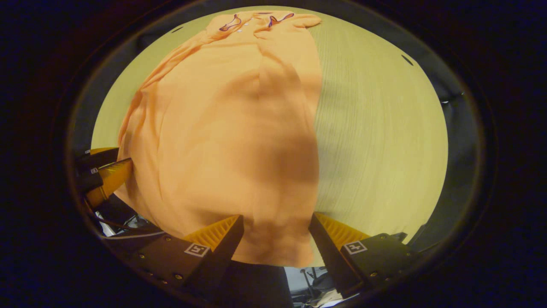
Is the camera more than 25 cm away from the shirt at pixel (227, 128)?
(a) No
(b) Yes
(a) No
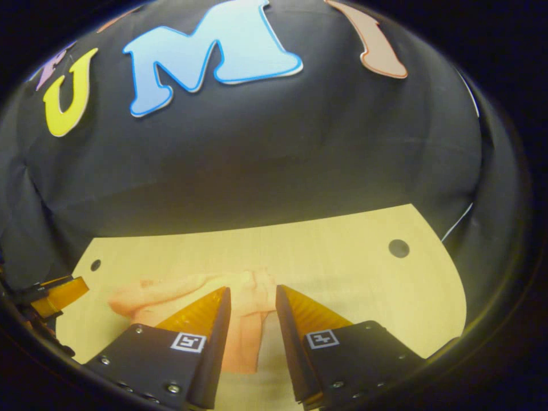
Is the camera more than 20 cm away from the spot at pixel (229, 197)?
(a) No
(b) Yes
(b) Yes
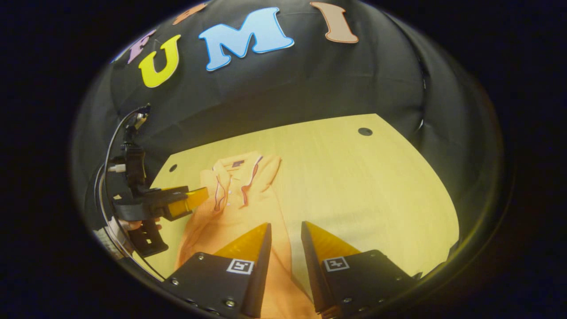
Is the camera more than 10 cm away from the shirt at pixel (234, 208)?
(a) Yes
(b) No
(a) Yes
